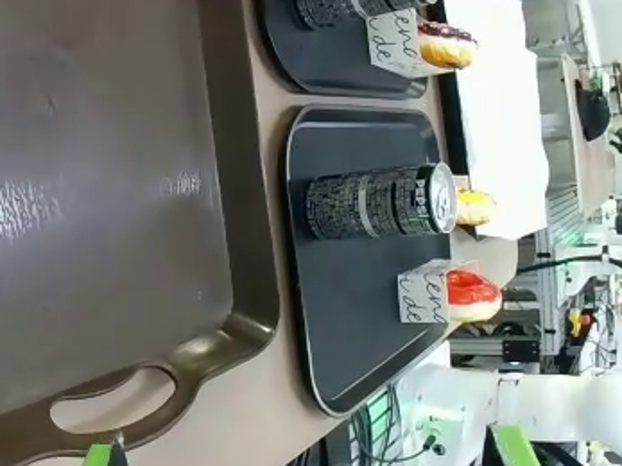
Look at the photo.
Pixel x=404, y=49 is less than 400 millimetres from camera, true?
No
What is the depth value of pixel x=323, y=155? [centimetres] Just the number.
55.2
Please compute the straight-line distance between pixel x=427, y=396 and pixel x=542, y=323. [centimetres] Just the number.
182.2
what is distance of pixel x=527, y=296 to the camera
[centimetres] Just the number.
275.6
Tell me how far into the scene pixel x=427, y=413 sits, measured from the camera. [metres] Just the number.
1.087
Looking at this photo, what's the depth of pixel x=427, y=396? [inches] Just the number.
43.7
